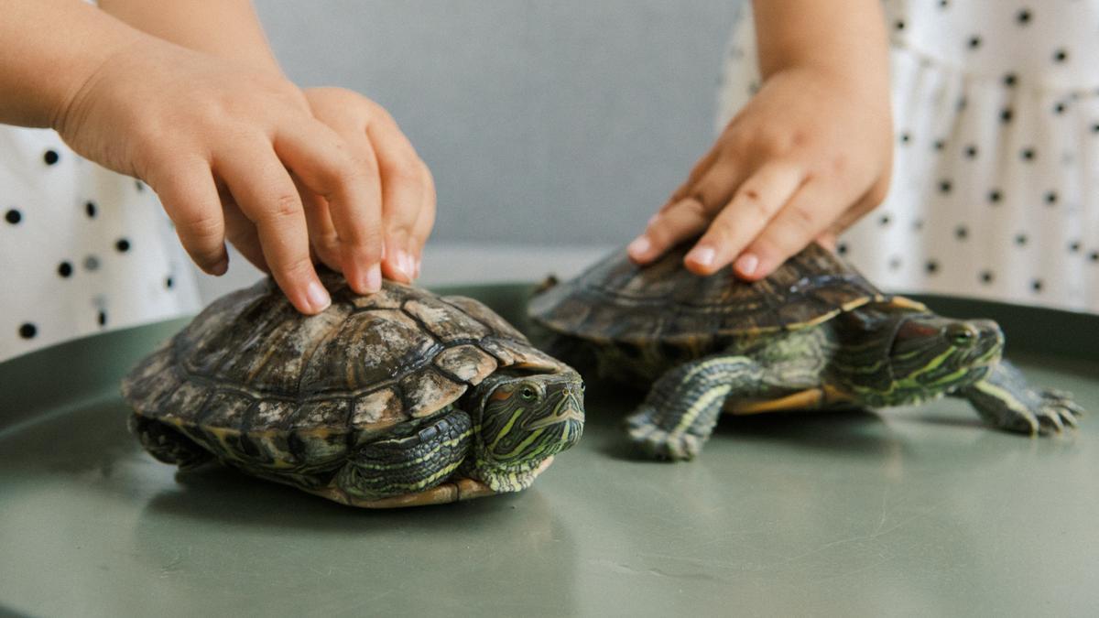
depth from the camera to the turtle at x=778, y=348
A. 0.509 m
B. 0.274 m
A
